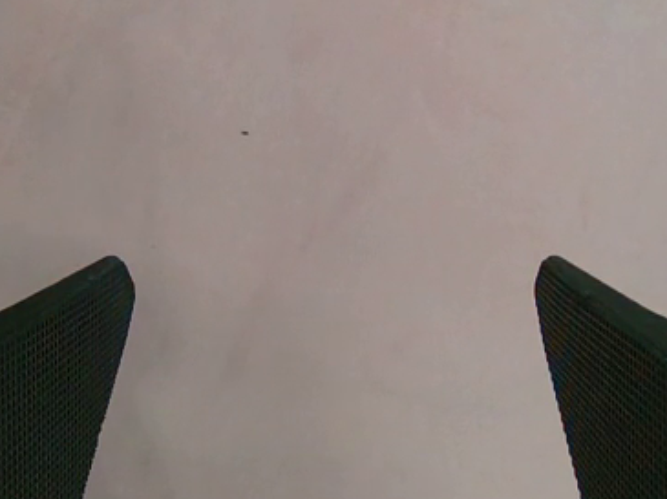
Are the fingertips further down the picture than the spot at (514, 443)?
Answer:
No.
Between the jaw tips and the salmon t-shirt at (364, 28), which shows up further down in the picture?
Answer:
In the picture, the jaw tips appear further down.
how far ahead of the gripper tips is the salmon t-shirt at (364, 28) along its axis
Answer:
162 mm or so.
